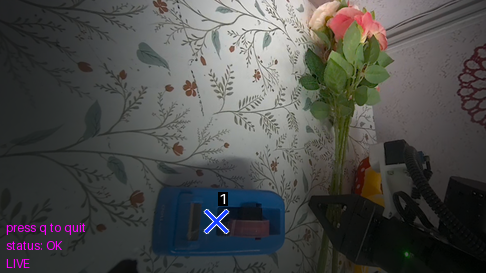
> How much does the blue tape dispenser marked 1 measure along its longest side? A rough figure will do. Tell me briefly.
Roughly 11 centimeters at its longest.
